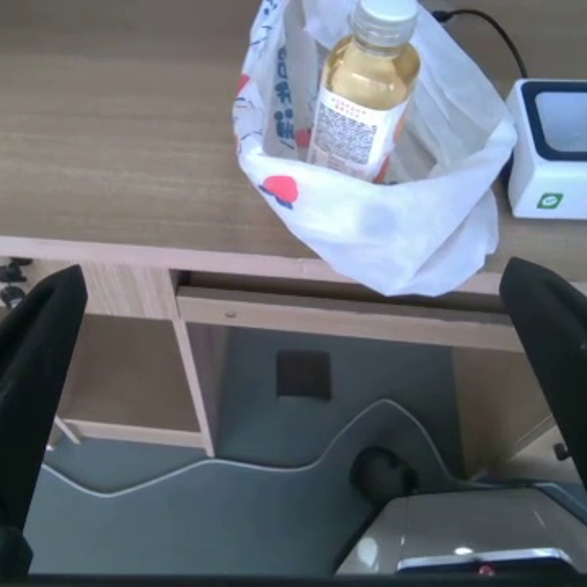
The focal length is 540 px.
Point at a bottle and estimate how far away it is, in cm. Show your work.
Position in the image: (374, 62)
Edge pixels: (325, 70), (409, 96)
Apparent span = √((409 - 325)² + (96 - 70)²) = 88 px
True span ≈ 6.1 cm
Distance = focal length · true span / apparent span = 540 · 6.1 / 88 = 37.4 cm
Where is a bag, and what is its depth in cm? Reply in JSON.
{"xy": [406, 235], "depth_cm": 39.8}
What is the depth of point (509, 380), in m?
0.894
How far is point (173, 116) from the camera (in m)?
0.559
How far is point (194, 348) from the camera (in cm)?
73.2
